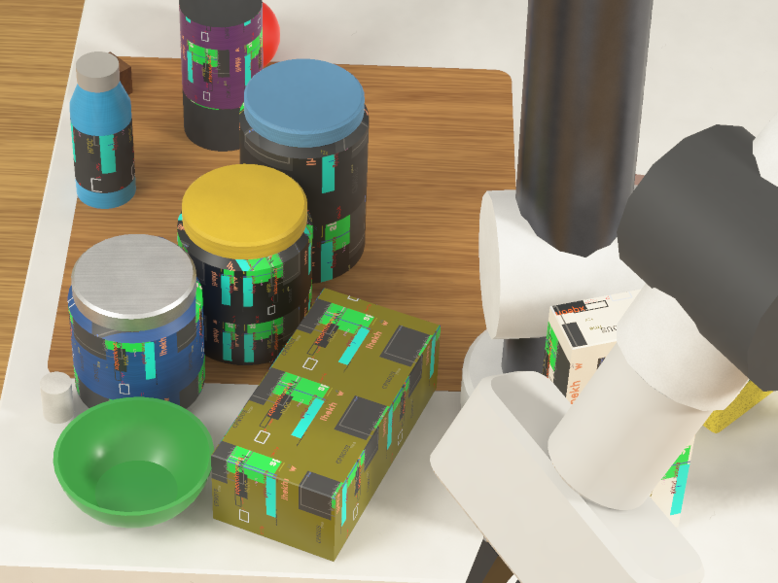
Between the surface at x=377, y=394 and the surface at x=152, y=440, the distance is 15 centimeters.
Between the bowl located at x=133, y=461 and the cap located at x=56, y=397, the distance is 7 centimeters.
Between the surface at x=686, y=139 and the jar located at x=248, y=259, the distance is 46 centimeters.
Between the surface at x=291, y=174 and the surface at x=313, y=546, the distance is 26 centimeters.
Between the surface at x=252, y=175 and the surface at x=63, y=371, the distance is 18 centimeters.
